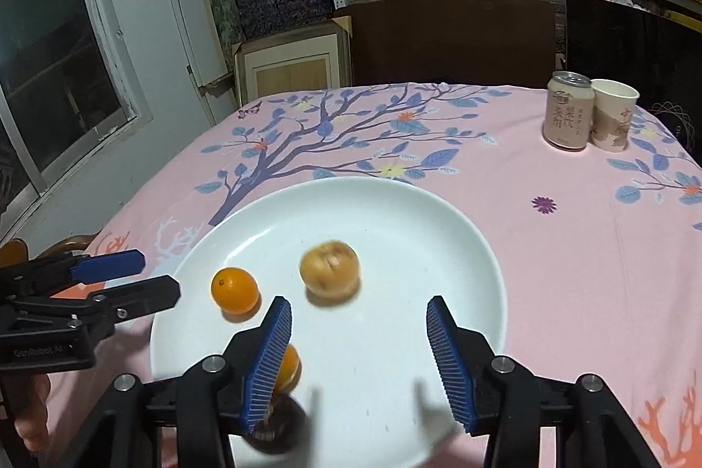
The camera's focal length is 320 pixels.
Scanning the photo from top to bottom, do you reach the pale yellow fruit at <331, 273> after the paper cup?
Yes.
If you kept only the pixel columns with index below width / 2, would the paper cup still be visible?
No.
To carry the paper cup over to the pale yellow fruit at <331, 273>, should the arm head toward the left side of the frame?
Yes.
